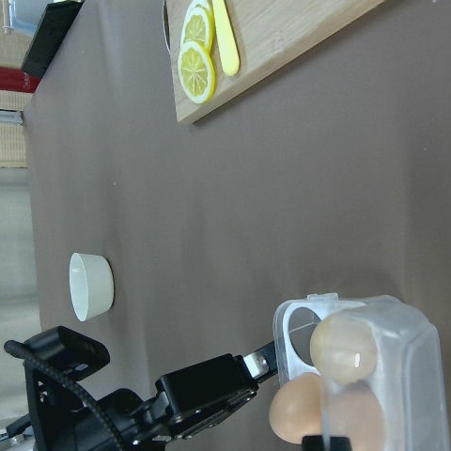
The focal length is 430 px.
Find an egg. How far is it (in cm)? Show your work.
Position in the image: (342, 342)
Edge pixels: (333, 380), (354, 319)
Size in pixels = sqrt((354 - 333)**2 + (380 - 319)**2) = 65 px
Real size ~ 3.2 cm
Distance from the camera = focal length * real size / size in pixels = 430 * 3.2 / 65 = 21.2 cm
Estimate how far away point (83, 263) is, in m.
0.736
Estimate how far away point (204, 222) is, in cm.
48.7
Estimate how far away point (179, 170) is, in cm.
52.4
